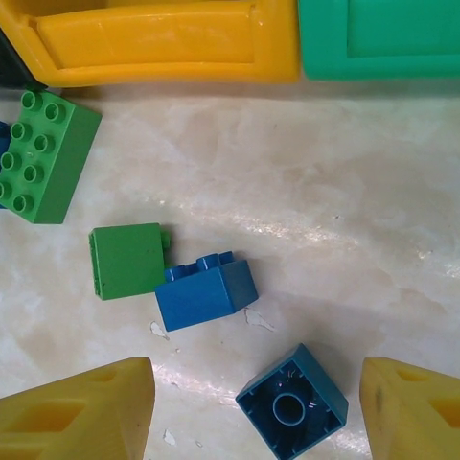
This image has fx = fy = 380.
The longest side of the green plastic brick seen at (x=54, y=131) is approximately 6.1 cm.
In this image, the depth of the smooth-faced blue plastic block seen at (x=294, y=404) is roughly 15.3 cm.
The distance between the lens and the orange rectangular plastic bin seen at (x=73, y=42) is 15.1 cm.
